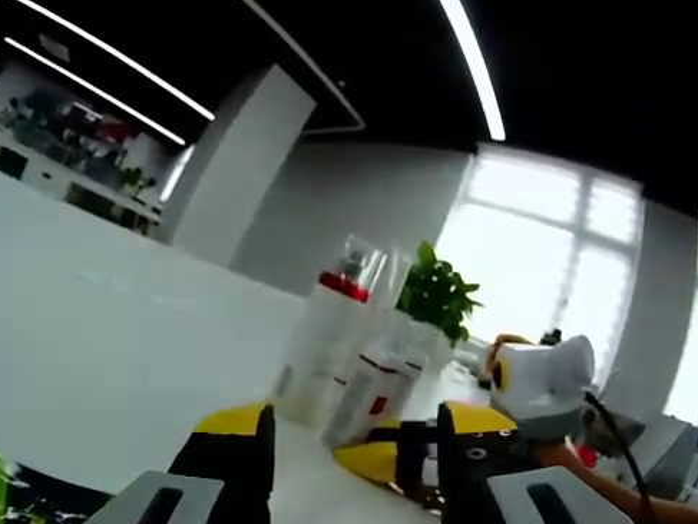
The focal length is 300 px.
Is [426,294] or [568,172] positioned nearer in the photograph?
[426,294]

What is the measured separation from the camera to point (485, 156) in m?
2.56

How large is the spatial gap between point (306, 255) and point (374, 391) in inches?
118.70

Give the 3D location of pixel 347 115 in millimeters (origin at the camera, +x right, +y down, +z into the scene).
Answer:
(-16, -1665, 3167)

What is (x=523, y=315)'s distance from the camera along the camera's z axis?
6.551 feet

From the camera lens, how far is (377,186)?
3.02 metres

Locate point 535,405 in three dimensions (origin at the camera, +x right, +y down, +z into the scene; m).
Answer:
(0.121, 0.093, 0.154)

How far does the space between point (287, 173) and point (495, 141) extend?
2.58 m

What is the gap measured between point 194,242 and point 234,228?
1.392 feet

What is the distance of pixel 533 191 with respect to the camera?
2.22 metres

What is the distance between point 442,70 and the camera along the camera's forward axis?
207.5 centimetres

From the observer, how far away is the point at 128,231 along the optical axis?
2.333ft

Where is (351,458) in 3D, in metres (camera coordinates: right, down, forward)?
(0.002, 0.144, 0.190)

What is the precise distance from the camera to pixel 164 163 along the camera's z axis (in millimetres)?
4322

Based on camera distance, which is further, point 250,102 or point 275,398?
point 250,102

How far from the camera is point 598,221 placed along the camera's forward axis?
184.8 centimetres

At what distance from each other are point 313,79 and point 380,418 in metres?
3.21

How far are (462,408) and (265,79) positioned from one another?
10.160ft

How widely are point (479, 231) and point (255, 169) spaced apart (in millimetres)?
2093

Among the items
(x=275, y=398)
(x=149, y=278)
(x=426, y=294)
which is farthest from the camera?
(x=426, y=294)

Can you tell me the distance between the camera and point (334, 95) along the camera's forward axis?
2.76 meters

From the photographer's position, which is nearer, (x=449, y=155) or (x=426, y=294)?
(x=426, y=294)

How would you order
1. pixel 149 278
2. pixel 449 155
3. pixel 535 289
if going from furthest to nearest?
1. pixel 449 155
2. pixel 535 289
3. pixel 149 278
